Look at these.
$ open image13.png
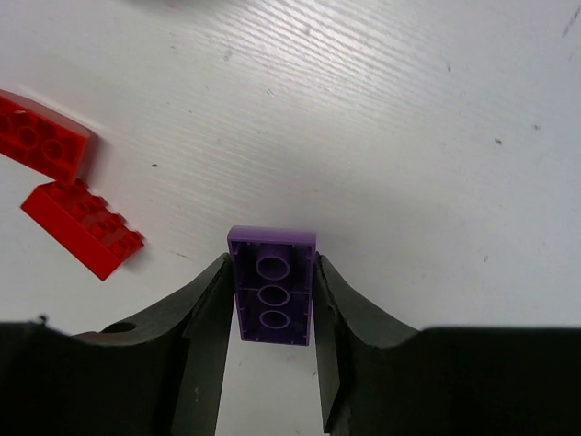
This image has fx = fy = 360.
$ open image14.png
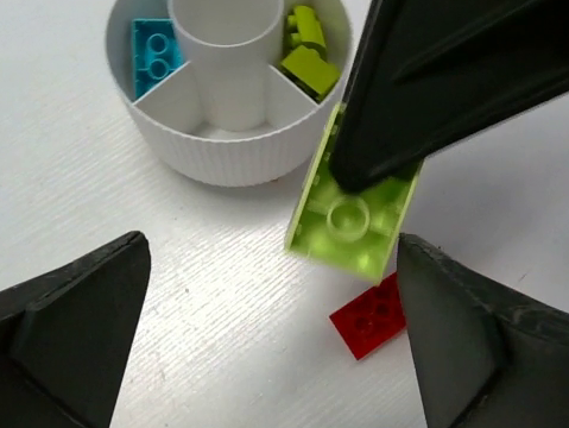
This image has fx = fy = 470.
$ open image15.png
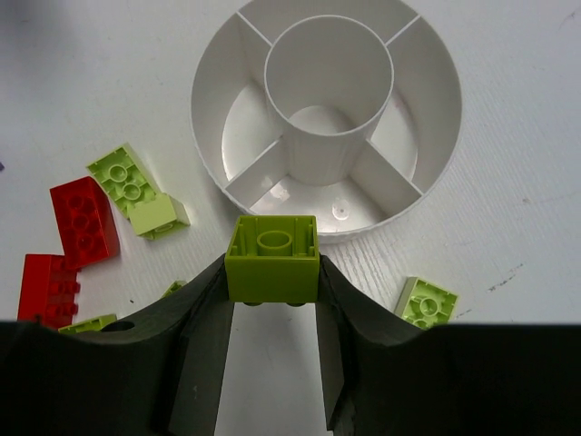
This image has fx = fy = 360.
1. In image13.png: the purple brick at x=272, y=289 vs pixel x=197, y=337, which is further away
The purple brick at x=272, y=289
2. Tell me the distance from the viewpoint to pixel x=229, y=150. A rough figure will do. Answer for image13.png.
9in
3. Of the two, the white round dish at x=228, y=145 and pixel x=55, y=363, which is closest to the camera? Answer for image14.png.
Pixel x=55, y=363
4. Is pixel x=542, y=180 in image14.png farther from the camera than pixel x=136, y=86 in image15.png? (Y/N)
Y
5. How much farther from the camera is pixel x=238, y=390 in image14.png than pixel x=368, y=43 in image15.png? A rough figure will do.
5in
